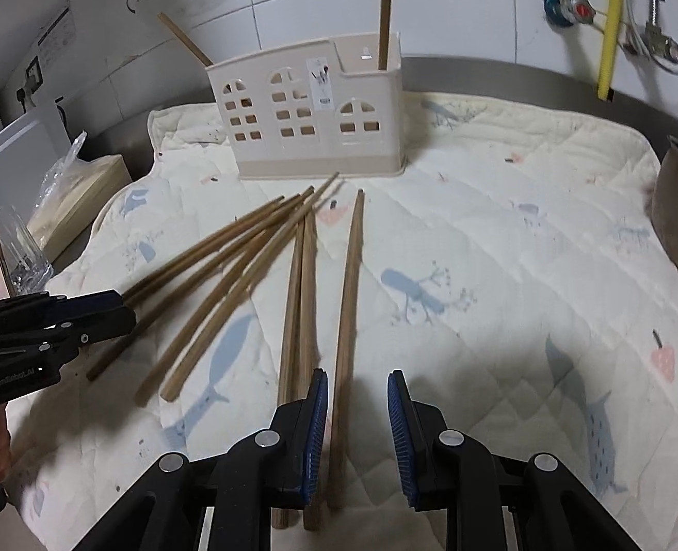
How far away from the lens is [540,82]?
0.886ft

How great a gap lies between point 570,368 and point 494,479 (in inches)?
4.43

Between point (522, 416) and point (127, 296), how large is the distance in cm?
28.5

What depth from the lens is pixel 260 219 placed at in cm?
27.4

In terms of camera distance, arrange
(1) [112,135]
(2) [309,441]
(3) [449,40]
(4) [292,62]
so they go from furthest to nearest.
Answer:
(1) [112,135]
(3) [449,40]
(4) [292,62]
(2) [309,441]

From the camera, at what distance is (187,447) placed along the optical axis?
132mm

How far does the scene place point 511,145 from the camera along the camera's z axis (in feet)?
1.031

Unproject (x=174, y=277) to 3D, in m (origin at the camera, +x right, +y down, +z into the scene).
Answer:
(-0.134, 0.000, 0.235)

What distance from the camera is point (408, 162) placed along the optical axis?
0.320 meters

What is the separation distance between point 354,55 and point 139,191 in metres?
0.326

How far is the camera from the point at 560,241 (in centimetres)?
20.3

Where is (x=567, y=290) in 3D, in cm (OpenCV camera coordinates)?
(14.7, 0.7, 16.7)

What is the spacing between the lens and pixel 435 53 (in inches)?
12.15

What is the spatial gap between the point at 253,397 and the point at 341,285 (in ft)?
0.288

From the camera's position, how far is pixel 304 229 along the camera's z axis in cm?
24.6

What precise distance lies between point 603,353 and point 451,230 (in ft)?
0.455

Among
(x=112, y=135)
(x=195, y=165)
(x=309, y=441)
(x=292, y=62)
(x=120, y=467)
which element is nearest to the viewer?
(x=309, y=441)

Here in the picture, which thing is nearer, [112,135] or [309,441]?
[309,441]

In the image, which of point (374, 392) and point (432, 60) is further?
point (432, 60)

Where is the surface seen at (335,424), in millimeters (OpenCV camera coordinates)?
(-2, 67, 133)

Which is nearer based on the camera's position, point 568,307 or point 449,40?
point 568,307

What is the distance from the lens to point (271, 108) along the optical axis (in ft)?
0.905

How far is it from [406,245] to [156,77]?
20.17 inches
